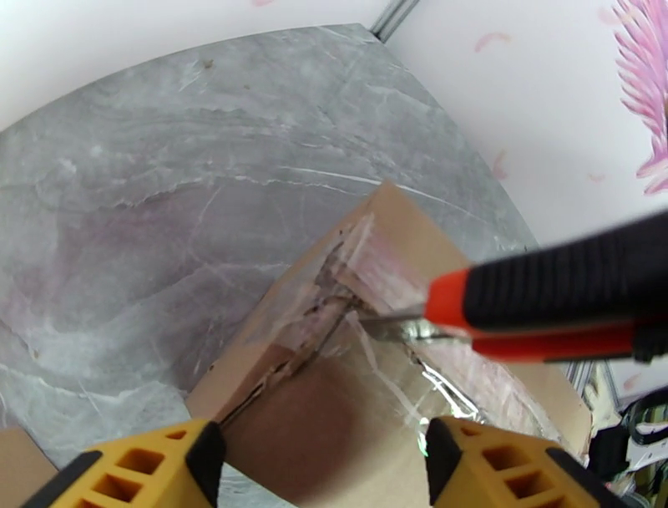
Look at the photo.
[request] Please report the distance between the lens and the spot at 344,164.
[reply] 37.6 cm.
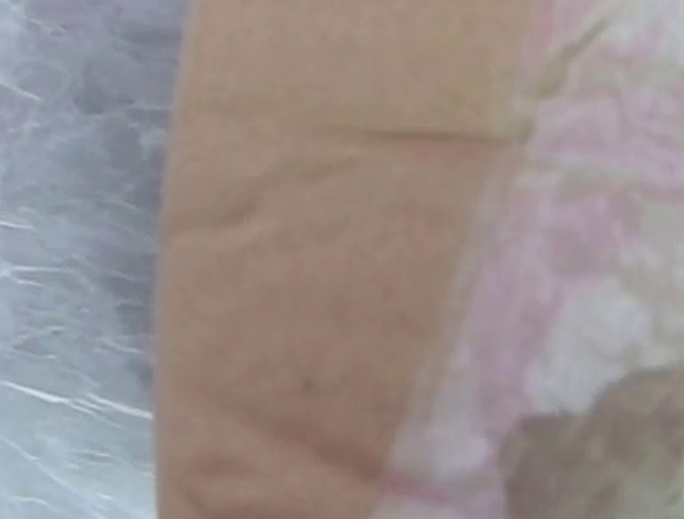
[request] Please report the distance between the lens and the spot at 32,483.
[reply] 26.2 cm.
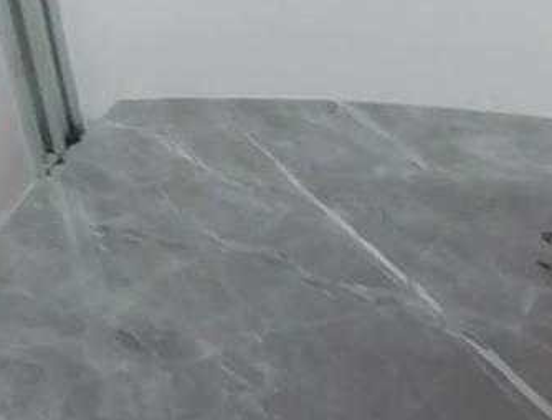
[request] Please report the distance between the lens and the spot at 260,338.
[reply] 28.0 cm.
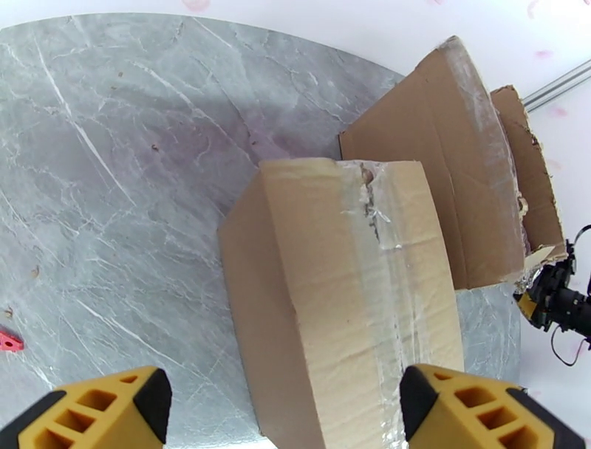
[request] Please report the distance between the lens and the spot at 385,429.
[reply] 16.1 cm.
